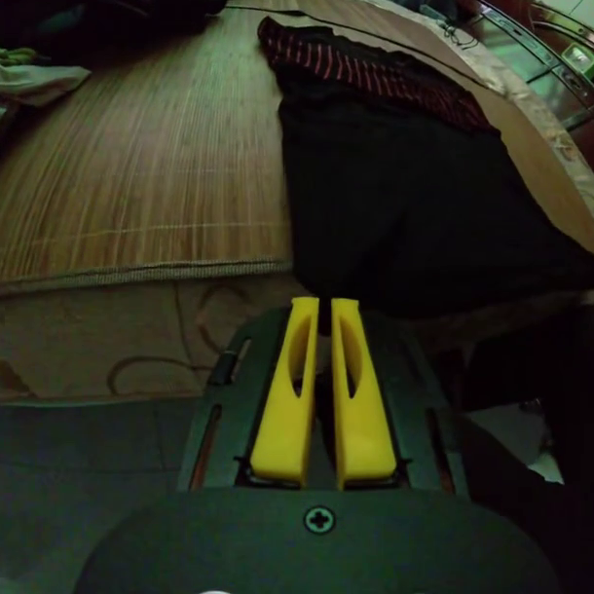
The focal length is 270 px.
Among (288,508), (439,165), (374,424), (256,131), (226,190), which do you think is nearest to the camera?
(288,508)

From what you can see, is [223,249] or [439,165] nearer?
[223,249]

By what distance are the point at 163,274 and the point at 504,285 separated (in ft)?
1.368

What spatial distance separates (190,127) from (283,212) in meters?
0.169

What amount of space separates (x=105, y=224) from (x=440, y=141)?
0.506m

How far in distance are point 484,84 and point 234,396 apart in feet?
4.359

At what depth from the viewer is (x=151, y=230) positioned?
0.222 m

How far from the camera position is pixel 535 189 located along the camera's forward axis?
47.9 cm

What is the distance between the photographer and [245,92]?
1.081 feet

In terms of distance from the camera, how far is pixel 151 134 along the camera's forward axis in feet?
0.869

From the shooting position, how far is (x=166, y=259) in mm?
215

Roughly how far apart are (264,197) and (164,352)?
180mm

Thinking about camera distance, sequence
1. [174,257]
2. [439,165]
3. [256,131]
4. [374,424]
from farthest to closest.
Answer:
[439,165] > [256,131] > [174,257] > [374,424]

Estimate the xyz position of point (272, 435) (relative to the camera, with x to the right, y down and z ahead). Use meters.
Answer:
(-0.007, 0.037, 0.067)

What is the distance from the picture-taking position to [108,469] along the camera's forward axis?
23.25 inches

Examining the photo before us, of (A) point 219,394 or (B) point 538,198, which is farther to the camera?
(B) point 538,198

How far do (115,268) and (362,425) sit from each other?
0.736 feet

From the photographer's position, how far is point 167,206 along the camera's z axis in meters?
0.234

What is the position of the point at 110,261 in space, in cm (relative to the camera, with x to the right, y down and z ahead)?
(-15.9, -3.1, 20.3)

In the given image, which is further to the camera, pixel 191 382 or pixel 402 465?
pixel 191 382

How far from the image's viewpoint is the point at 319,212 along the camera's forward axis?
265 millimetres

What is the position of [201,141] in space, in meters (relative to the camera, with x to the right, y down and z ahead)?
(-0.111, -0.176, 0.274)

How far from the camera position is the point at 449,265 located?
0.931 feet
